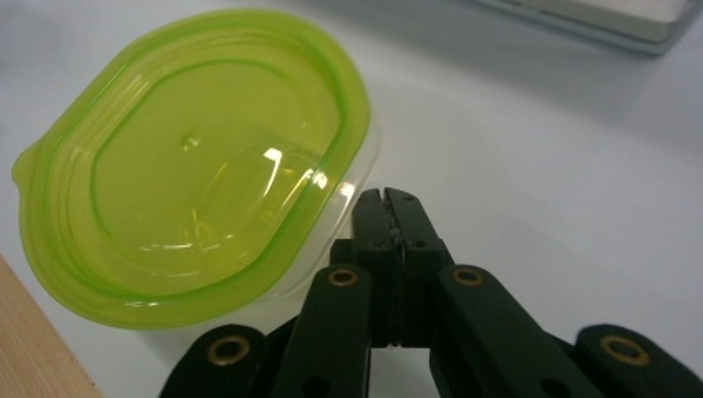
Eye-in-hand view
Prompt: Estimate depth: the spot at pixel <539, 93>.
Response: The estimated depth of the spot at pixel <539, 93> from the camera is 16.1 cm.

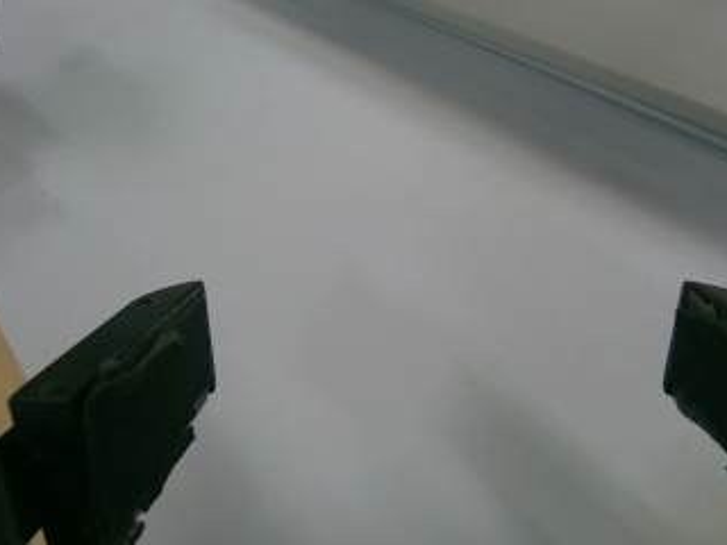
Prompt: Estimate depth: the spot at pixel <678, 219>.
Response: The estimated depth of the spot at pixel <678, 219> from the camera is 17.3 cm.

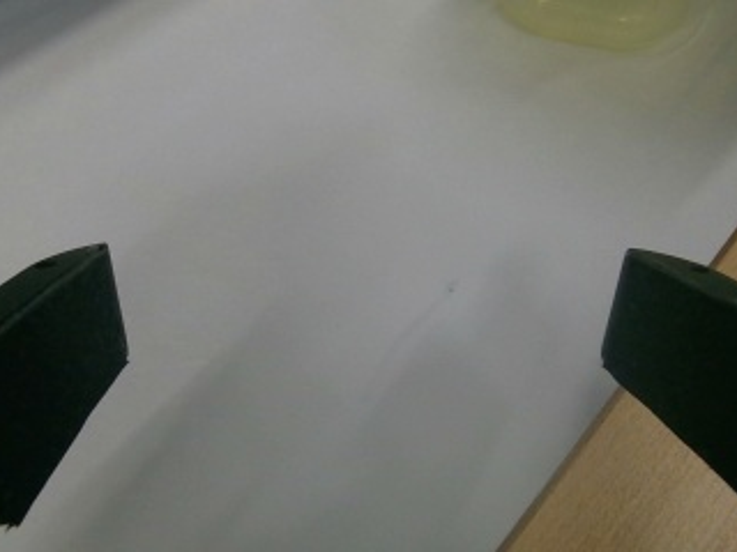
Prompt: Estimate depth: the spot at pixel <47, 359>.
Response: The estimated depth of the spot at pixel <47, 359> from the camera is 6.8 cm.

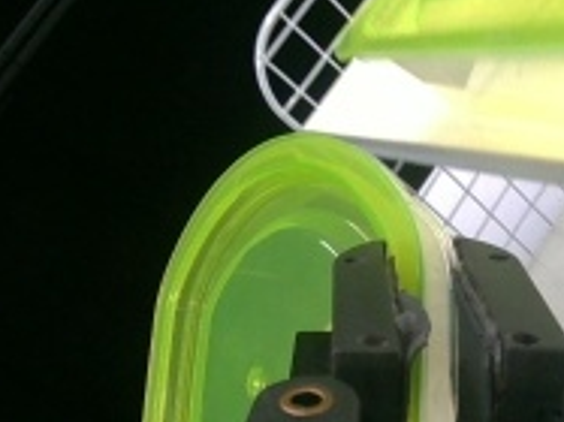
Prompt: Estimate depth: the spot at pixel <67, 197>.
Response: The estimated depth of the spot at pixel <67, 197> from the camera is 114.3 cm.

